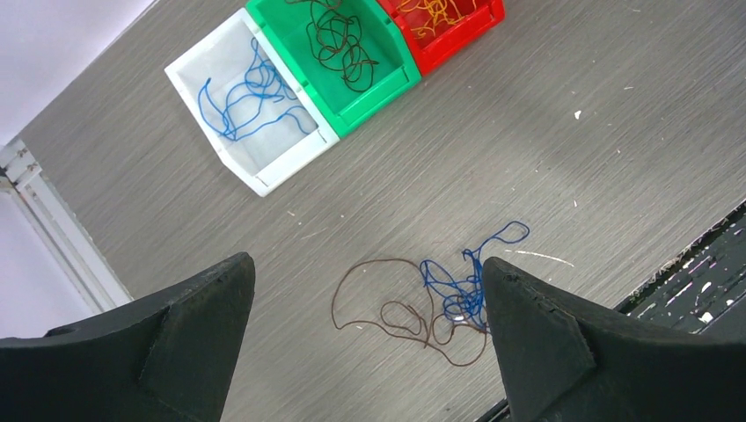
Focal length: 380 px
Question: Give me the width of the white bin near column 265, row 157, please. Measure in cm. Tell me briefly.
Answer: To grasp the white bin near column 265, row 157, the gripper must open about 11.8cm.

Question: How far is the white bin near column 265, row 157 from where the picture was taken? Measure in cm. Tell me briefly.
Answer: The white bin near column 265, row 157 lies at roughly 49.7cm from the camera.

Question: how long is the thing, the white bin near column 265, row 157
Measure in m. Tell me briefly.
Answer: The length of the white bin near column 265, row 157 is about 0.186m.

